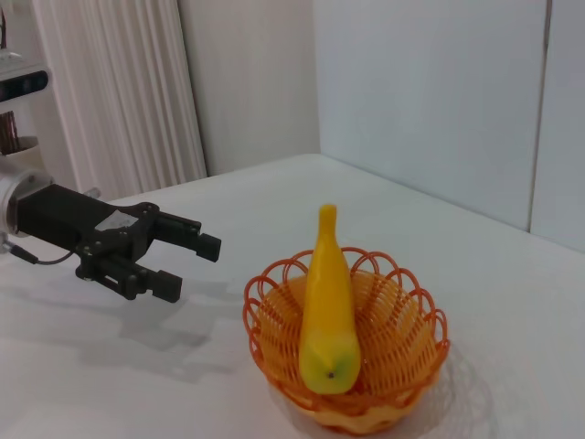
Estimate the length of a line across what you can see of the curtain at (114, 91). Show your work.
Physical size ≈ 40.2 cm
Endpoints: (56, 102), (189, 79)
Size in the image = √((189 − 56)² + (102 − 79)²) = 135 px
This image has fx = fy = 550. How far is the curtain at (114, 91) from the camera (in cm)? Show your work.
Distance = focal length × physical size / size in the image = 550 × 40.2 / 135 = 163.8 cm
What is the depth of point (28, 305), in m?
0.513
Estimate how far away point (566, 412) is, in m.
0.324
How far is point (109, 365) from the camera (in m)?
0.412
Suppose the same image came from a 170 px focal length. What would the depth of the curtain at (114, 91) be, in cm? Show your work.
Distance = focal length × physical size / size in the image = 170 × 40.2 / 135 = 50.6 cm
